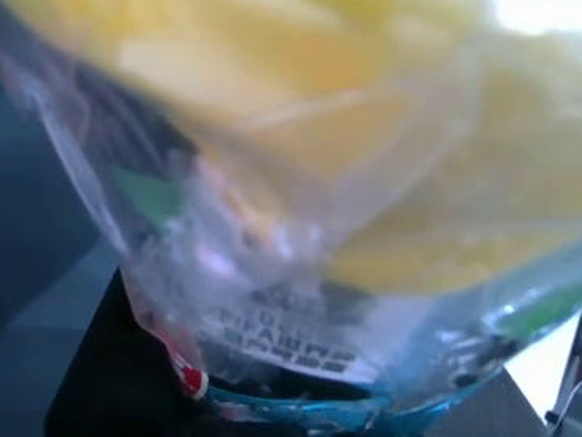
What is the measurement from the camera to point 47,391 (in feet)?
0.819

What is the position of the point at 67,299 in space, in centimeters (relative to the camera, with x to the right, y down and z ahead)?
(-12.5, 4.6, 28.5)

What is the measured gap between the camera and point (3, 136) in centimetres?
34.9

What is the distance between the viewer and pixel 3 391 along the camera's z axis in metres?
0.243

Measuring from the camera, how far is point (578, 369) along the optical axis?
1.710 ft

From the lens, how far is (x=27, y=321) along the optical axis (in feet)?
0.884

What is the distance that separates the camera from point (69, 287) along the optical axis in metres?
0.290

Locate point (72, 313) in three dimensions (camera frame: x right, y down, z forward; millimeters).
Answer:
(-120, 53, 280)

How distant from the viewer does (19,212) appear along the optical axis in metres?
0.312

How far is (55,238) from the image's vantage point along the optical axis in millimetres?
308

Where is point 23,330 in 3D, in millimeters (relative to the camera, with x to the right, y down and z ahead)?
(-141, 60, 265)

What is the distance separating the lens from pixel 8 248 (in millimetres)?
294
